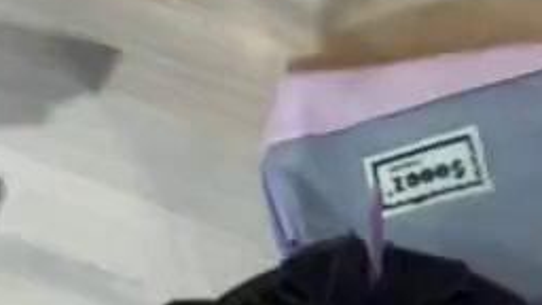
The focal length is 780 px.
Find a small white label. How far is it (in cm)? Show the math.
Location: (428, 172)
Endpoints: (372, 185), (483, 158)
Size in pixels = √((483 − 372)² + (185 − 158)²) = 114 px
Real size ≈ 3.6 cm
Distance from the camera = focal length × real size ÷ size in pixels = 780 × 3.6 ÷ 114 = 24.6 cm
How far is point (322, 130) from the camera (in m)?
0.256
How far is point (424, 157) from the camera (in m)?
0.243
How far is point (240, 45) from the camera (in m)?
0.279
